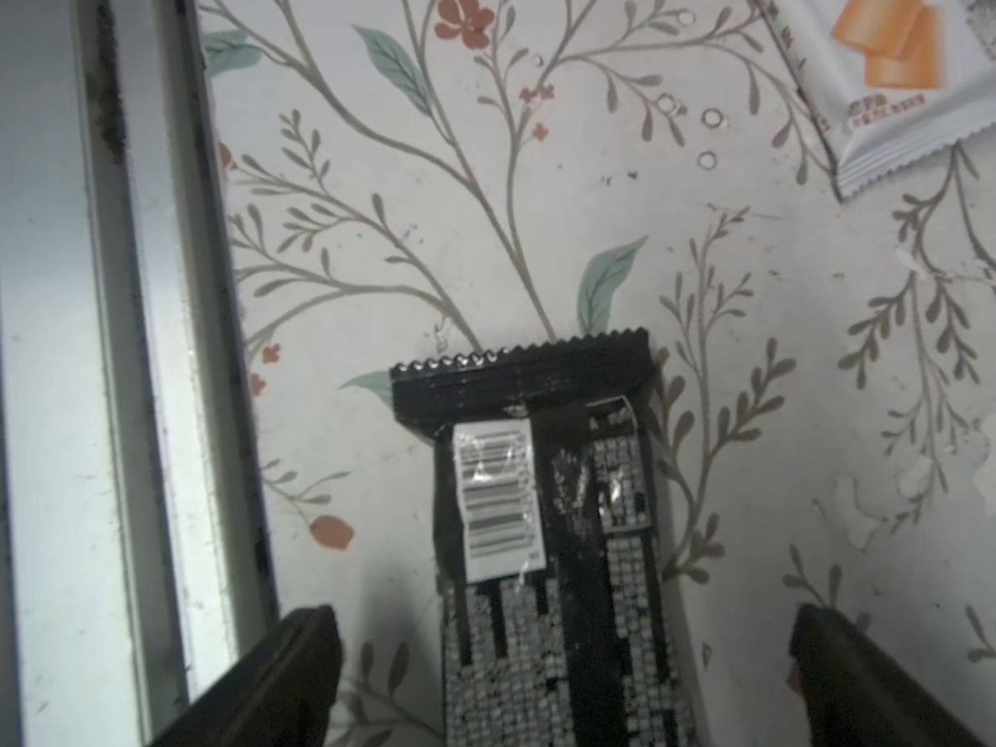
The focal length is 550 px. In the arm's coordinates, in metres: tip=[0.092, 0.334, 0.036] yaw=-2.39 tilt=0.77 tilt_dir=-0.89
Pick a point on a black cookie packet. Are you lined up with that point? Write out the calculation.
Black cookie packet: pixel (549, 573)
Going straight down, the gripper lands at: (563, 632)
Gap right in the picture ≈ -0.002 m
Gap up in the picture ≈ 0.011 m
Picture right, in the arm's axes = (cos(yaw), sin(yaw)) = (cos(-2.39), sin(-2.39)) = (-0.731, -0.683)
Picture up, in the arm's axes = (-sin(yaw), cos(yaw)) = (0.683, -0.731)
Move = gap right × picture right + gap up × picture up = -0.002 × (-0.731, -0.683) + 0.011 × (0.683, -0.731) = (0.009, -0.007) m
Target = tip + move = (0.092, 0.334) + (0.009, -0.007) = (0.101, 0.327) m
Distance to move = √(0.009² + (-0.007)²) = 0.011 m
Lined up (within 0.02 m)? 0.011 < 0.02, so yes
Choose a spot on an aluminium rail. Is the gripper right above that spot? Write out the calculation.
Aluminium rail: pixel (35, 272)
Going straight down, the gripper lands at: (563, 632)
Gap right in the picture ≈ -0.119 m
Gap up in the picture ≈ 0.067 m
Picture right, in the arm's axes = (cos(yaw), sin(yaw)) = (cos(-2.39), sin(-2.39)) = (-0.731, -0.683)
Picture up, in the arm's axes = (-sin(yaw), cos(yaw)) = (0.683, -0.731)
Move = gap right × picture right + gap up × picture up = -0.119 × (-0.731, -0.683) + 0.067 × (0.683, -0.731) = (0.133, 0.032) m
Target = tip + move = (0.092, 0.334) + (0.133, 0.032) = (0.225, 0.366) m
Distance to move = √(0.133² + 0.032²) = 0.137 m
Lined up (within 0.02 m)? 0.137 ≥ 0.02, so no
